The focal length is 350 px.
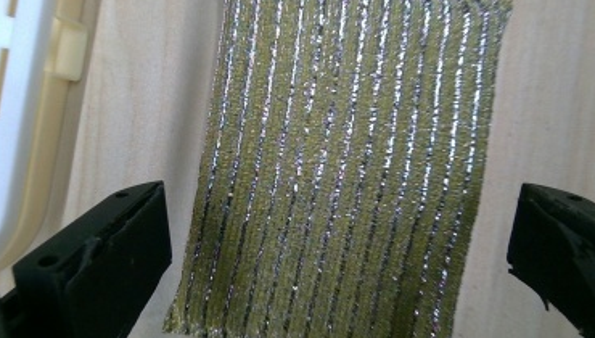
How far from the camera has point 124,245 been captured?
7.1 cm

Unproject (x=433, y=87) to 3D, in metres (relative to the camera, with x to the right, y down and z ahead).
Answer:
(0.048, -0.028, 0.121)

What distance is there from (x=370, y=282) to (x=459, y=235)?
0.035 metres

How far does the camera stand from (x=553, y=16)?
0.121m

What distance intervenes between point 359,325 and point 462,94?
0.089 m

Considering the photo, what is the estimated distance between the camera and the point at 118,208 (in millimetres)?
76

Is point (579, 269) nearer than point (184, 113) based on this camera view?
Yes

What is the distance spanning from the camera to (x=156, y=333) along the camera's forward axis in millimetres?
122

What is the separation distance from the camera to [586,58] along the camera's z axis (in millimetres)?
121

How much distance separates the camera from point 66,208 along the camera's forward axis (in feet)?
0.403

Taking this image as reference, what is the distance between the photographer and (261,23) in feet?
0.400

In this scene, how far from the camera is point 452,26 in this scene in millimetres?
122

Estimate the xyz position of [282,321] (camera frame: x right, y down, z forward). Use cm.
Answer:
(-0.5, 5.3, 12.2)

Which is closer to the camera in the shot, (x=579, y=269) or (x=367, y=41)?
(x=579, y=269)

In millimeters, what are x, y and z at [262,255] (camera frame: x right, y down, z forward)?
(-12, 30, 121)

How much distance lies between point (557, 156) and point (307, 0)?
104mm

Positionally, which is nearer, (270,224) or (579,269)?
(579,269)

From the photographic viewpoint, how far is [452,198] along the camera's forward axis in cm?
12.1

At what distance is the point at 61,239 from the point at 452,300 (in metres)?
0.118

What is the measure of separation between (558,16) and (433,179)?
7.3 cm

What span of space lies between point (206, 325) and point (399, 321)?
6.8 cm
